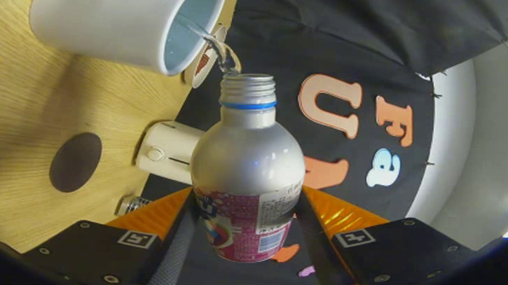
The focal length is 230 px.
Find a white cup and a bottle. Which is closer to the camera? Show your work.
White cup: at (108, 7), depth ≈ 7.4 cm
Bottle: at (249, 170), depth ≈ 10.0 cm
Depths: 7.4 < 10.0
Closer to the camera: white cup
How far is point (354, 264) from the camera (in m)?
0.053
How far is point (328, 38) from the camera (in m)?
0.858
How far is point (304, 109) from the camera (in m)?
0.814
